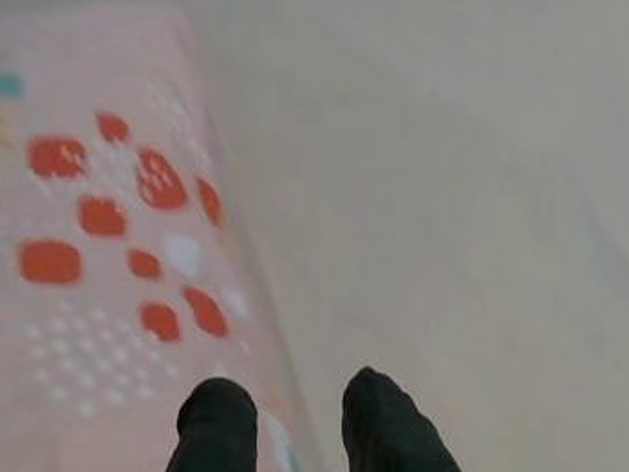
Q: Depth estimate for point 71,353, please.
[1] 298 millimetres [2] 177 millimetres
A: 1
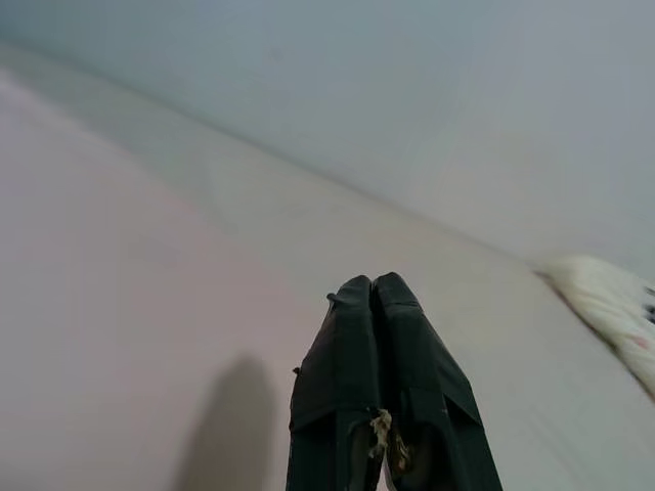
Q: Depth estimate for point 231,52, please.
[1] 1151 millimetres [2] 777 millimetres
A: 2
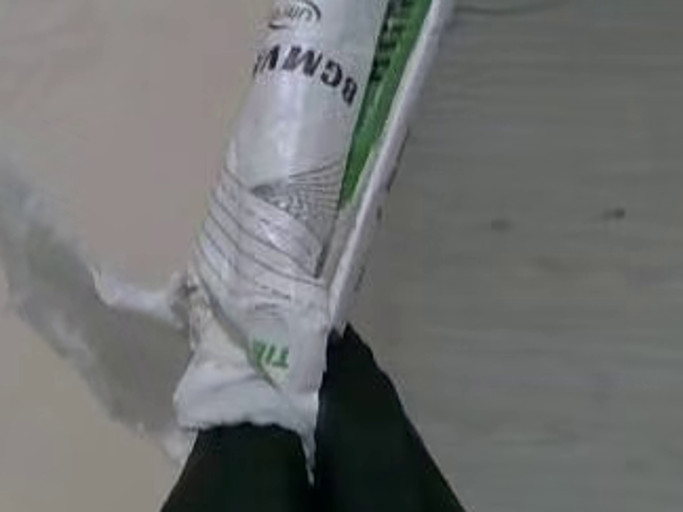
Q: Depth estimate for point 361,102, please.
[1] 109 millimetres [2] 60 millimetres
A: 1
